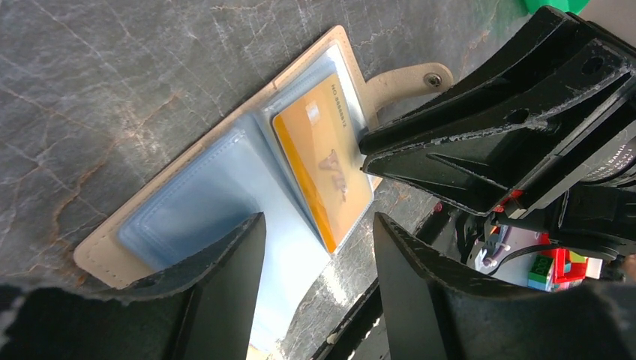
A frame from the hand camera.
more distant: the spot at (64,52) or the spot at (522,136): the spot at (522,136)
camera depth of the spot at (93,238): 4.3 inches
the spot at (308,150) depth (from camera): 6.4 inches
deeper of the spot at (109,241) and the spot at (487,15): the spot at (487,15)
the spot at (28,163) z distance from camera: 3.8 inches
line length the spot at (522,136) to the spot at (64,52): 7.7 inches
